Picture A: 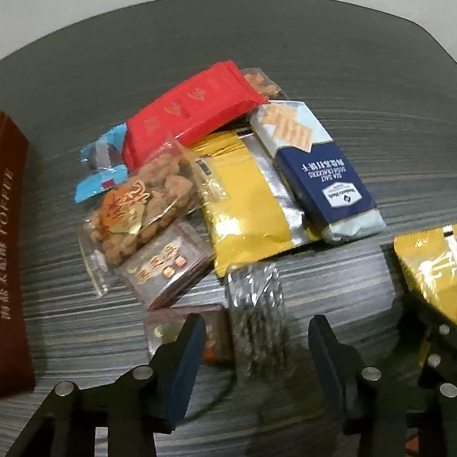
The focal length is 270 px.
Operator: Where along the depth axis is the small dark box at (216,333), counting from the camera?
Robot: approximately 14.9 cm
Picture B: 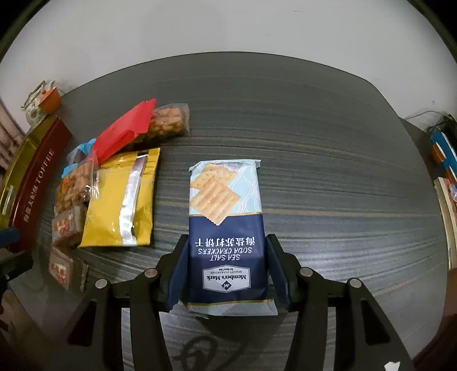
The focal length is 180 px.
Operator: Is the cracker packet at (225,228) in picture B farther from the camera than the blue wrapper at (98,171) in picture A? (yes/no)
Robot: no
